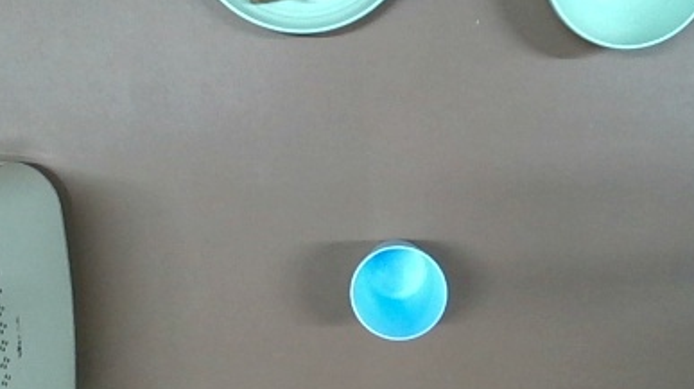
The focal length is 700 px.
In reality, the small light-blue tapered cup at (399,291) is 83 millimeters wide.
